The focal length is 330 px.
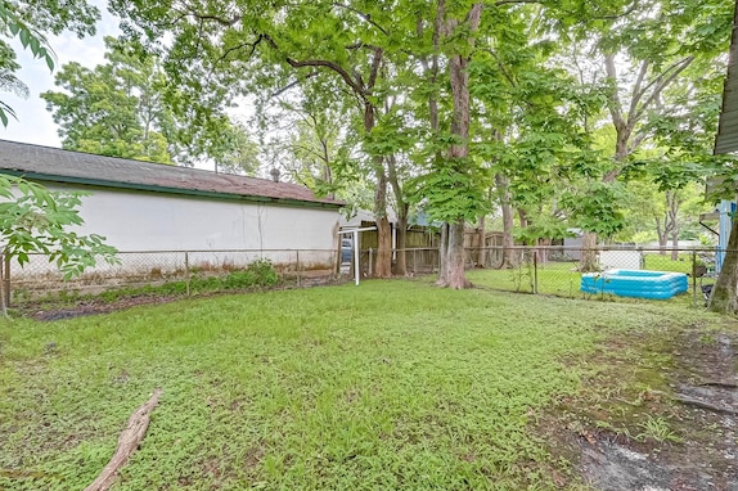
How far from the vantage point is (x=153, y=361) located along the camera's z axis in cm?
350

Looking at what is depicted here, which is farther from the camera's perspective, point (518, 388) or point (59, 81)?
point (59, 81)

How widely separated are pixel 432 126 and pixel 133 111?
772 inches

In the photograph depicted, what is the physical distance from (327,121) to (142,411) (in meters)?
13.7

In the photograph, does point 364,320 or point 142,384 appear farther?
point 364,320

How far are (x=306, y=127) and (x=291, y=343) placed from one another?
16531 mm

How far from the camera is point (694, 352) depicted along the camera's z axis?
3765 millimetres

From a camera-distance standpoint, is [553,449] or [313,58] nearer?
[553,449]

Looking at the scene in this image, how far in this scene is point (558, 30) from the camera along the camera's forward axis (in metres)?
7.15

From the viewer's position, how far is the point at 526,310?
5760 millimetres

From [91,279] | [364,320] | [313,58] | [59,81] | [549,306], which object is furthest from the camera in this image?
[59,81]

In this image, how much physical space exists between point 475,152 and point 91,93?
2178cm

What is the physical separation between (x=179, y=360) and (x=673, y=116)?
864 cm

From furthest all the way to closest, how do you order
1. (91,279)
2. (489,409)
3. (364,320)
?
(91,279)
(364,320)
(489,409)

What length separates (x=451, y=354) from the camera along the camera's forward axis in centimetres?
364

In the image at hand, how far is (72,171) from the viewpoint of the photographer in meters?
7.31

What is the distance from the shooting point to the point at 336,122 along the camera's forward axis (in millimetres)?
15346

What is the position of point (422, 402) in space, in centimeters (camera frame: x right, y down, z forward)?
(41, 123, 256)

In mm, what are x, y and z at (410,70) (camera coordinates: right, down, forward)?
(1200, -5031, 9559)

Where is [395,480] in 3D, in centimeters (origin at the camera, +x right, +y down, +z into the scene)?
(14, 126, 177)

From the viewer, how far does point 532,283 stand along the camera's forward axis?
8.34m

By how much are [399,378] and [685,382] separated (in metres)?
2.64

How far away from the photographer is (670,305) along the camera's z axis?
640 cm
